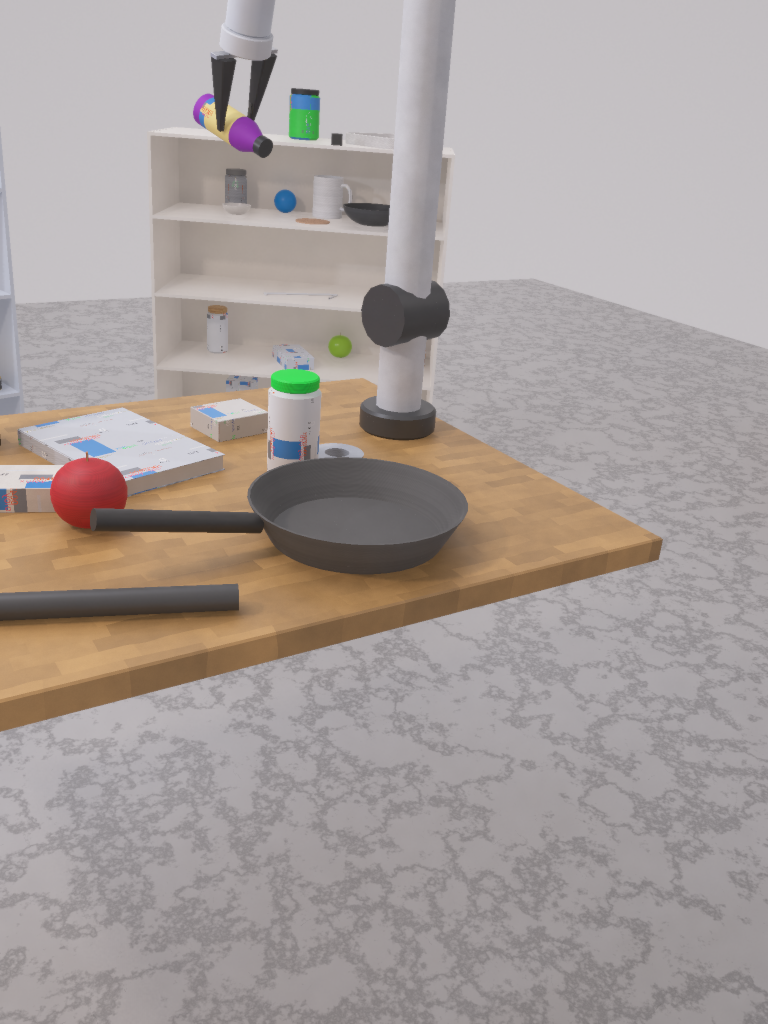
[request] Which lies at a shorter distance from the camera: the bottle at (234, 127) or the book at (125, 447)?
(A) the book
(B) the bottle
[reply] A
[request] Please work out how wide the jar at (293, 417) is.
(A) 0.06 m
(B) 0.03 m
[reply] A
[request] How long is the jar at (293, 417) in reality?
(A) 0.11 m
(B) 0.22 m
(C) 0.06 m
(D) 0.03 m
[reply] A
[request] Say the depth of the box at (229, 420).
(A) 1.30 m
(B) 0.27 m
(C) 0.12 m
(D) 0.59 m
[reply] A
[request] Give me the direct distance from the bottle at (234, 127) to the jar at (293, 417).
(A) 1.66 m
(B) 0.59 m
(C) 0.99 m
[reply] B
